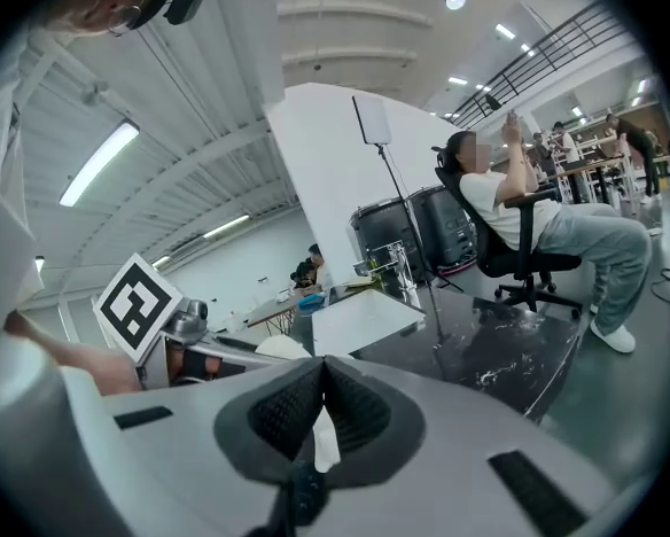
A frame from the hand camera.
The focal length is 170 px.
- the white soap dish at x=283, y=348 depth estimate (m): 0.17
- the spot at pixel x=232, y=251 depth estimate (m): 3.71
- the spot at pixel x=332, y=187 depth estimate (m): 1.46
- the spot at pixel x=294, y=216 depth estimate (m): 4.14
- the spot at pixel x=400, y=225 depth estimate (m): 1.65
- the spot at pixel x=234, y=163 depth estimate (m): 2.21
- the spot at pixel x=218, y=342 or the spot at pixel x=317, y=203 farther away: spot at pixel x=317, y=203
